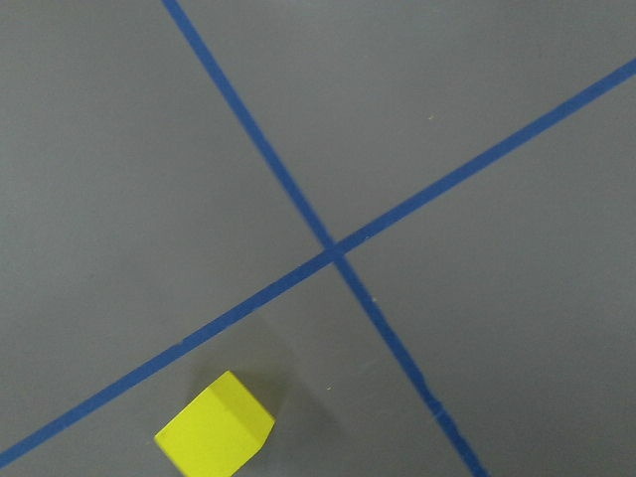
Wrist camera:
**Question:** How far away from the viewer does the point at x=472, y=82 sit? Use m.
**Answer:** 0.337 metres

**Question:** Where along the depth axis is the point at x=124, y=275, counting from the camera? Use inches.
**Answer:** 13.7 inches

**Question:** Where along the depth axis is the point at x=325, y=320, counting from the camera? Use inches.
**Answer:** 13.3 inches

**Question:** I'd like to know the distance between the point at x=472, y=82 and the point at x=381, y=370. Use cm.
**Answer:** 22.0 centimetres

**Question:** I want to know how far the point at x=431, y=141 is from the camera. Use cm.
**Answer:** 33.8 centimetres

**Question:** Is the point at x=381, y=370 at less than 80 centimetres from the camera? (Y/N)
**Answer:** Y

